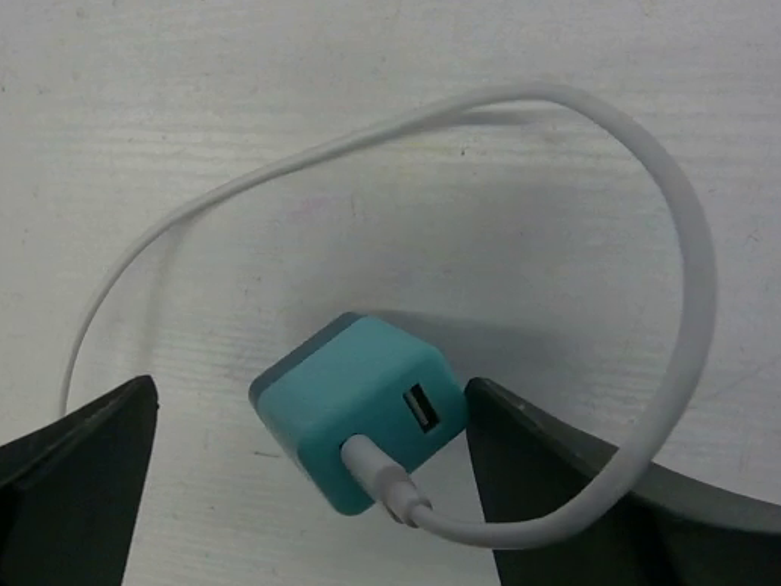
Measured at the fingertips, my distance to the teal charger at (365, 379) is 20 millimeters.
